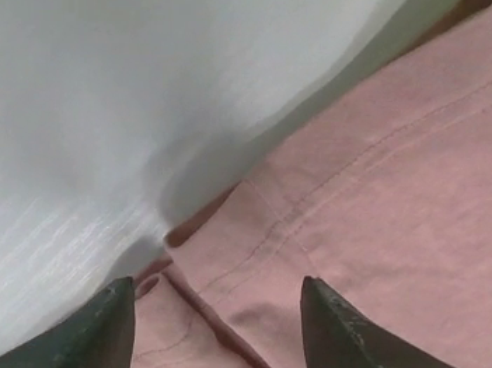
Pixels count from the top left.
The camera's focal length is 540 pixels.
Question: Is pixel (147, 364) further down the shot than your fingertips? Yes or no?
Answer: Yes.

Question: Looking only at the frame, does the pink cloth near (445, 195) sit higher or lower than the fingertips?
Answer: The pink cloth near (445, 195) is higher in the frame.

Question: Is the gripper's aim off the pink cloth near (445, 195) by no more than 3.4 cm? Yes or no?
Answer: No

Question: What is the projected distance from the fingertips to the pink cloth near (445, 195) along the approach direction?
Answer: Looks like 1.4 in.

